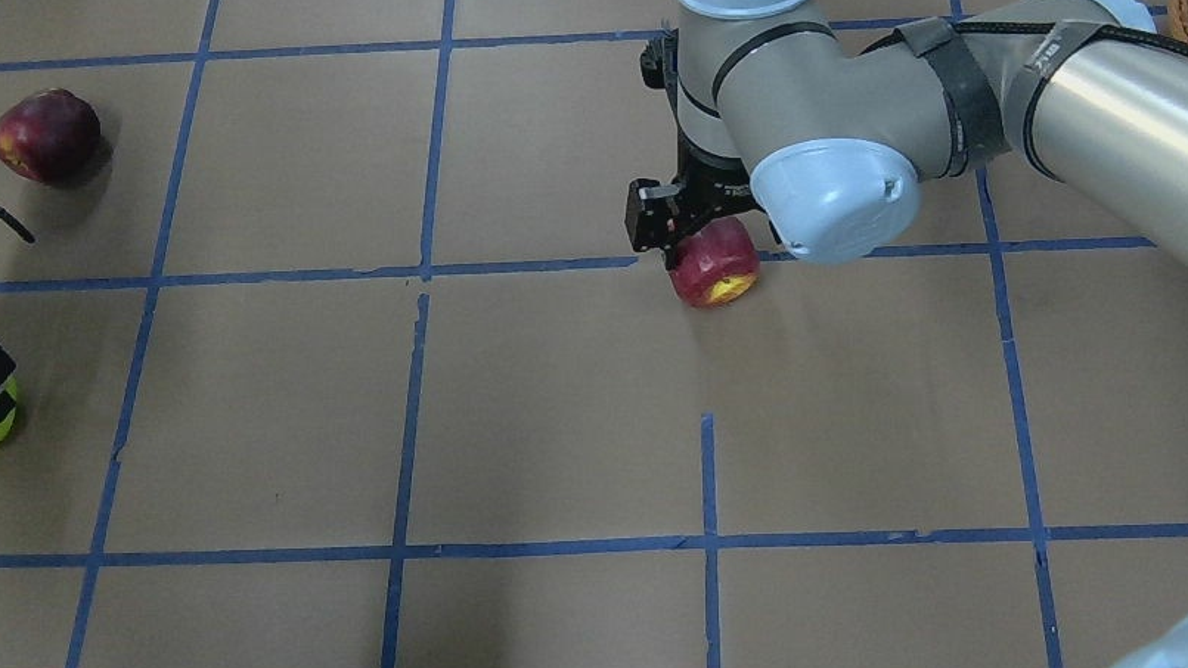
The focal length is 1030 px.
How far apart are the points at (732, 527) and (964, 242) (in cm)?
31.0
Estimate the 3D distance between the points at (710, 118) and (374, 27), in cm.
51.2
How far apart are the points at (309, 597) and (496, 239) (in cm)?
32.5
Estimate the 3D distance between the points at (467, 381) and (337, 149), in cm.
26.6
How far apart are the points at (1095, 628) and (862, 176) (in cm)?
44.7
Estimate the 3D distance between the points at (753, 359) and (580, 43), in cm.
35.9
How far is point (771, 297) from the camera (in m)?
0.867
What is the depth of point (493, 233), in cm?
90.7
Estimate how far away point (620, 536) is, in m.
0.791
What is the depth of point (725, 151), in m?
0.653
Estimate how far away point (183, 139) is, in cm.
96.2
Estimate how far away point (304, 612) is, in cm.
77.7
